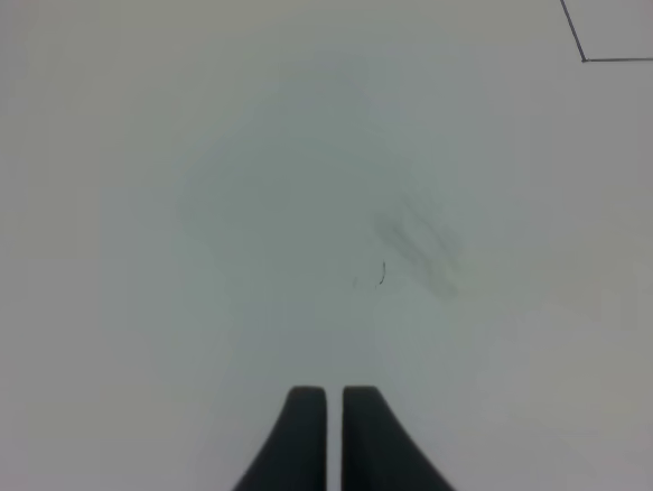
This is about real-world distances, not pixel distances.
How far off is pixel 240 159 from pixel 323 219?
0.229 ft

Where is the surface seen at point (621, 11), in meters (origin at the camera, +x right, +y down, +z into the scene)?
(0.213, -0.169, 0.501)

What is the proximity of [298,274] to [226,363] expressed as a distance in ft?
0.210

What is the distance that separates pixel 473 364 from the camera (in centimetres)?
35.0

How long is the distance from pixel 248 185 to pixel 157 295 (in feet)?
0.290

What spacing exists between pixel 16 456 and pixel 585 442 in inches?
10.60

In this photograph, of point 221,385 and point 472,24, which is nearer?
point 221,385

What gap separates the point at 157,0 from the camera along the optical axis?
0.514 meters

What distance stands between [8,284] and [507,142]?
1.005 ft

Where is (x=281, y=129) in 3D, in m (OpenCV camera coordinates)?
(-0.029, -0.075, 0.440)

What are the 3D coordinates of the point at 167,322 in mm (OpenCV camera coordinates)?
(-85, 41, 364)

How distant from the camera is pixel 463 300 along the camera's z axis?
369 mm

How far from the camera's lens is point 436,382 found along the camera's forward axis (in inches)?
13.57

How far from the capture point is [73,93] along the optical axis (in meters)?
0.460

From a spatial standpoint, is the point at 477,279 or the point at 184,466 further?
the point at 477,279

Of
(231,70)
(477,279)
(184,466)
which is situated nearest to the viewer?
(184,466)

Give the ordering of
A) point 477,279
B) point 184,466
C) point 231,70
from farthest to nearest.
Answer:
point 231,70 → point 477,279 → point 184,466

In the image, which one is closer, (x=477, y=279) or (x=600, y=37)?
(x=477, y=279)

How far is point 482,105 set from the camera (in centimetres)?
44.8

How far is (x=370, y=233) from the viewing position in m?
0.394

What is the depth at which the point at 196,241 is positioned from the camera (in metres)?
0.392

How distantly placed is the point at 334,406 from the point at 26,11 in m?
0.382

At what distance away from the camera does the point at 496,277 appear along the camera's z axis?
377 mm
